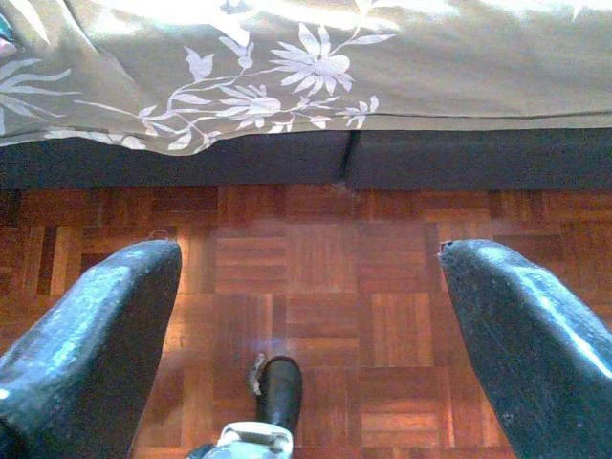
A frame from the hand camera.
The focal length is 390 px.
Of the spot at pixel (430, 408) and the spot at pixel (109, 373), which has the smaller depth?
The spot at pixel (109, 373).
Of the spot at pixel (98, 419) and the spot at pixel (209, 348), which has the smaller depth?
The spot at pixel (98, 419).
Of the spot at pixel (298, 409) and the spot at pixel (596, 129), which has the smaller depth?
The spot at pixel (596, 129).
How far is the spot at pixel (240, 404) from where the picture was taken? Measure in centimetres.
67.2 cm.
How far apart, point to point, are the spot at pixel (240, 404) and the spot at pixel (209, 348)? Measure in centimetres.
11.2 cm.
